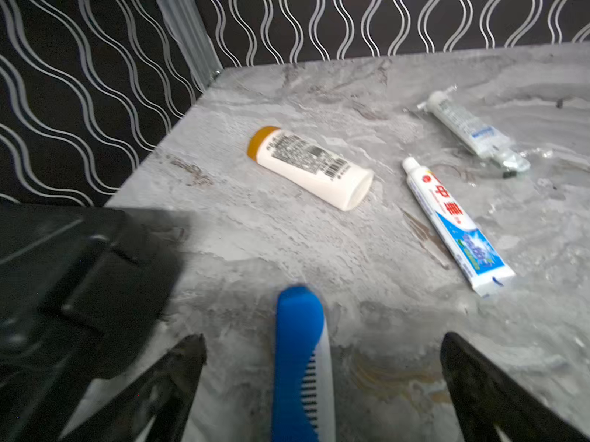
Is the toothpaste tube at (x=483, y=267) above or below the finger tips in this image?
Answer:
above
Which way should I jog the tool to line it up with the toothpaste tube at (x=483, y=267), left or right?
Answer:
right
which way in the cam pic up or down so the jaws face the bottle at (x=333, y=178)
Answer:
up
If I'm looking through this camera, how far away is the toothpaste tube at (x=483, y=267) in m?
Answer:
0.144 m
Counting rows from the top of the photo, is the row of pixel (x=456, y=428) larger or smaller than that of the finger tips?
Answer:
larger
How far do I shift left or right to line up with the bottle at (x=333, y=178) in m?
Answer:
right 0.009 m
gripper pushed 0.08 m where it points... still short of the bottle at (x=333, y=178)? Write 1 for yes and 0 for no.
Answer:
1
